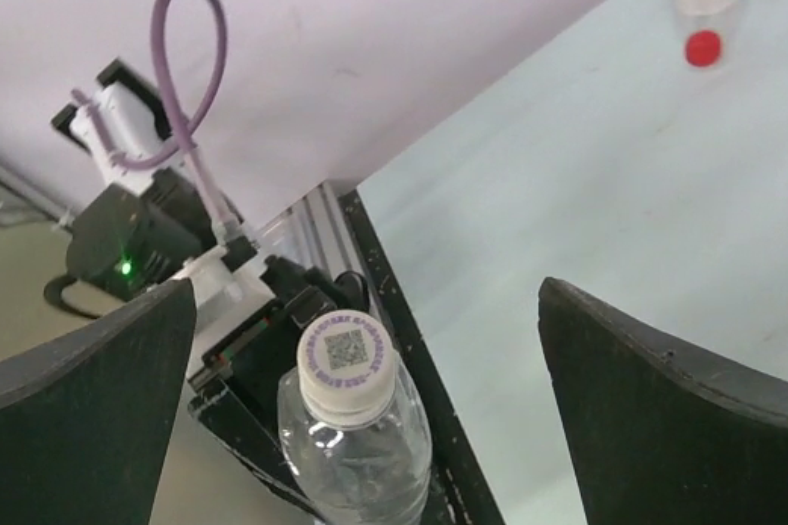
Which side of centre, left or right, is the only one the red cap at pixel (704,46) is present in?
right
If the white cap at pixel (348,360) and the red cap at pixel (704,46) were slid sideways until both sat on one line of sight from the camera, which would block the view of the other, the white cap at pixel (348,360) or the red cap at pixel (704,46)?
the white cap
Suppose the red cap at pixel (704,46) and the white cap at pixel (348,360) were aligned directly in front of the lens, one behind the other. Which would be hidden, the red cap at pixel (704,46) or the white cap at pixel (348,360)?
the red cap
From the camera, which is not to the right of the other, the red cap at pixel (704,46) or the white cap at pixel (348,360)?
the white cap
